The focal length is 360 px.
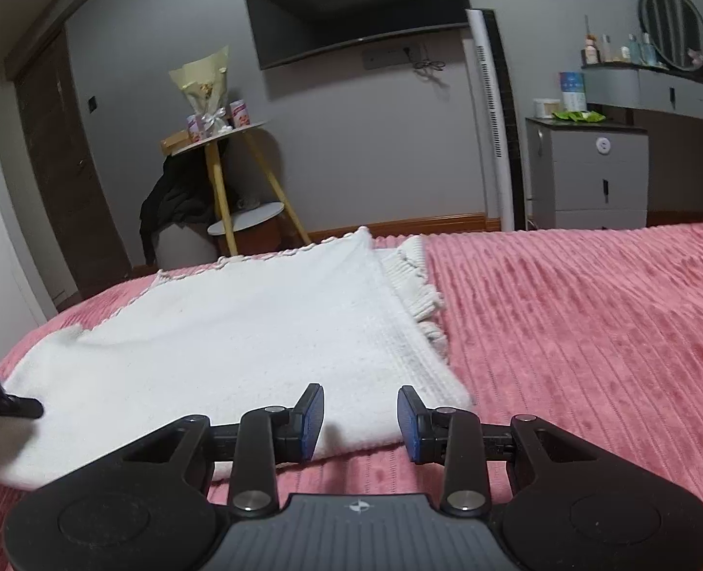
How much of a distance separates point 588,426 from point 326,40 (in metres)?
1.625

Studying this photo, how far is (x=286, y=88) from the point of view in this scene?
154.1cm

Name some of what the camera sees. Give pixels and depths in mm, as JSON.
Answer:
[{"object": "yellow-legged side table", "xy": [219, 187], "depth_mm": 1431}, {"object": "wall TV", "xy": [359, 17], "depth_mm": 1221}, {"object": "small white knit garment", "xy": [237, 334], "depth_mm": 272}, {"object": "white tower fan", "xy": [495, 124], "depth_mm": 1184}, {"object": "grey drawer cabinet", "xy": [593, 173], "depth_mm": 993}, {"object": "pink ribbed bedspread", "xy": [597, 345], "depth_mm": 187}]

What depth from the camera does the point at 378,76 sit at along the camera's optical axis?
1437 mm

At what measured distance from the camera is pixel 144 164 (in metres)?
1.869

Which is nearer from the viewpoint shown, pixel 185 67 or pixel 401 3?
pixel 401 3

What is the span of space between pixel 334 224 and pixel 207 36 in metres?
1.240

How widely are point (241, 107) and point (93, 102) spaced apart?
1366mm

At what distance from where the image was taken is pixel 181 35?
1443mm

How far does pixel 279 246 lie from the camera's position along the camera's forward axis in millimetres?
1905

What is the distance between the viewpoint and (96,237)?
7.351ft

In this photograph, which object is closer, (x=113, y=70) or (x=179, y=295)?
(x=179, y=295)

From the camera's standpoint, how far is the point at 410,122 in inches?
59.44

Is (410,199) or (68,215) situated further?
(68,215)

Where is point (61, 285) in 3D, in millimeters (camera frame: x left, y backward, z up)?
(2567, -2470, 49)

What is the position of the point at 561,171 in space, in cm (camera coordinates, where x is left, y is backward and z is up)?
(-69.3, -102.7, 39.1)

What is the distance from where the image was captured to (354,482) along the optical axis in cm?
15.4

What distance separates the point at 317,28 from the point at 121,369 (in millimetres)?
1562
